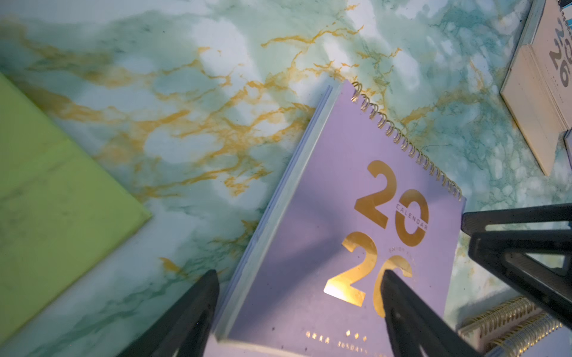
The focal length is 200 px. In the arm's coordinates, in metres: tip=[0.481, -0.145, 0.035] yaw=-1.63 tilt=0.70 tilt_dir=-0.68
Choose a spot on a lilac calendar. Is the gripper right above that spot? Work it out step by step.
Lilac calendar: pixel (324, 247)
Spot straight below the gripper: (289, 275)
Gap right in the image: about 0.020 m
Gap up in the image: about 0.010 m
Image right, in the arm's axes = (cos(yaw), sin(yaw)) = (cos(-1.63), sin(-1.63)) = (-0.059, -0.998)
Image up, in the arm's axes = (-sin(yaw), cos(yaw)) = (0.998, -0.059)
Move = gap right * image right + gap up * image up = 0.020 * (-0.059, -0.998) + 0.010 * (0.998, -0.059) = (0.009, -0.021) m
New position = tip + move = (0.481, -0.145) + (0.009, -0.021) = (0.490, -0.166) m
Distance to move = sqrt(0.009^2 + (-0.021)^2) = 0.023 m
Lined up (within 0.02 m)? 0.023 >= 0.02, so no
